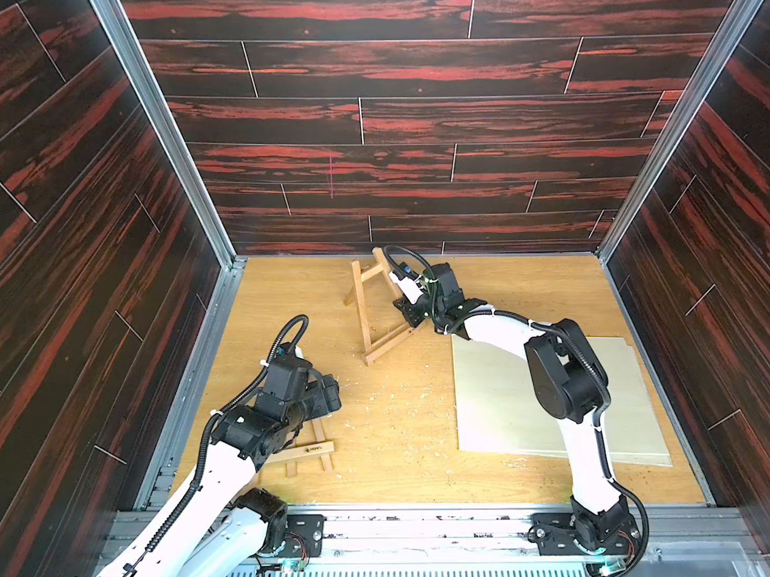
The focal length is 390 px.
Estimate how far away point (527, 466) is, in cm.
83.4
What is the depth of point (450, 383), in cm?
94.8
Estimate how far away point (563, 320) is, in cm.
61.0
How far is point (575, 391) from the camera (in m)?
0.57
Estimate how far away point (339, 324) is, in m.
1.06
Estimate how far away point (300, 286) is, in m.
1.15
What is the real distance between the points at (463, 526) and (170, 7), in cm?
115.2
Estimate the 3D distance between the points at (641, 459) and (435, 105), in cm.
89.0
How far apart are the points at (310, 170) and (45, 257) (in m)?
0.57
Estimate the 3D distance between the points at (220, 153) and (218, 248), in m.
0.33
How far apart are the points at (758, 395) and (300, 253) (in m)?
1.15
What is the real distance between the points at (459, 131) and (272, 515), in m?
0.87
